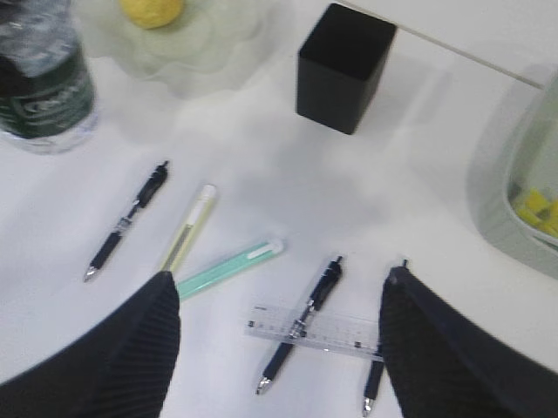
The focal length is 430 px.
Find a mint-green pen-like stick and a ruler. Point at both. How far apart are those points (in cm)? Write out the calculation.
Mint-green pen-like stick: pixel (266, 250), depth: about 42.8 cm
Ruler: pixel (340, 334), depth: about 39.5 cm
Difference across the image: about 10.1 cm
Depth difference = 42.8 - 39.5 = 3.3 cm
Straight-line distance = sqrt(difference across the image^2 + depth difference^2) = sqrt(10.1^2 + 3.3^2) = 10.6 cm
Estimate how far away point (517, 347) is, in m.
0.396
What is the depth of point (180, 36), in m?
0.556
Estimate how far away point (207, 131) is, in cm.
50.1
